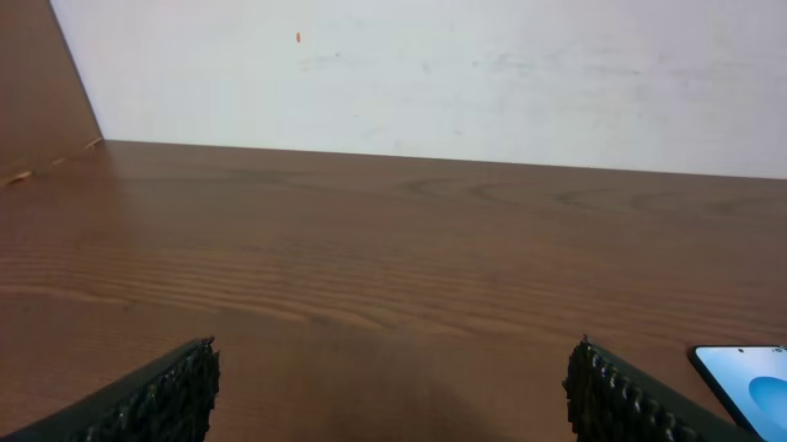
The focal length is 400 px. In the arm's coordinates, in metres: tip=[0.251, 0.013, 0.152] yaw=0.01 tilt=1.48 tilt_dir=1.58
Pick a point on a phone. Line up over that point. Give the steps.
Phone: pixel (742, 370)
Going straight down, the gripper lands: below the picture
Gap right in the picture ≈ 0.254 m
Gap up in the picture ≈ 0.123 m
Picture right, in the arm's axes = (cos(yaw), sin(yaw)) = (cos(0.01), sin(0.01)) = (1.000, 0.010)
Picture up, in the arm's axes = (-sin(yaw), cos(yaw)) = (-0.010, 1.000)
Move = gap right × picture right + gap up × picture up = 0.254 × (1.000, 0.010) + 0.123 × (-0.010, 1.000) = (0.253, 0.126) m
Goal = tip + move = (0.251, 0.013) + (0.253, 0.126) = (0.504, 0.139) m
Length of the move = √(0.253² + 0.126²) = 0.283 m
Lined up before the move (within 0.02 m)? 0.283 ≥ 0.02, so no
